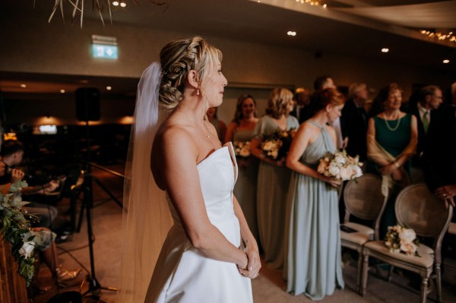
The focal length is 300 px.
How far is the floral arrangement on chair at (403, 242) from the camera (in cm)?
257.4
